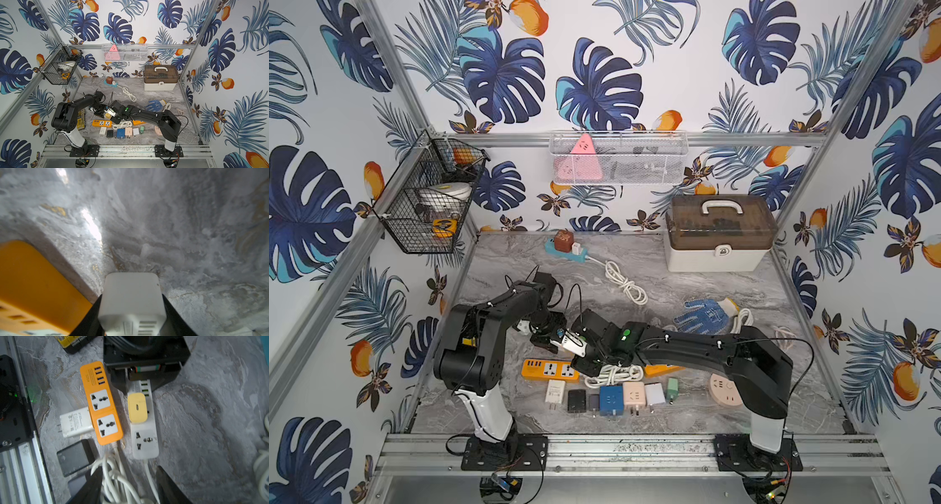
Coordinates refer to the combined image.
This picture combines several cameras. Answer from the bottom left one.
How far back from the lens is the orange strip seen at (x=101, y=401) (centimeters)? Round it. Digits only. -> 19
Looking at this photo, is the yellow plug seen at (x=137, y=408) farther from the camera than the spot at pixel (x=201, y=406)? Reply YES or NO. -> NO.
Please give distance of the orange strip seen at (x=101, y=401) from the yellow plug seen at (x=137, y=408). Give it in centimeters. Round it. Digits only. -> 8
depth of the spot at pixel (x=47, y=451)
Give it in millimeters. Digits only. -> 198
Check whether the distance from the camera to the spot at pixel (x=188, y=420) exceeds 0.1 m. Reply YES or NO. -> YES.
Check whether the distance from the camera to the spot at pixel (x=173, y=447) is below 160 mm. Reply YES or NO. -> NO.
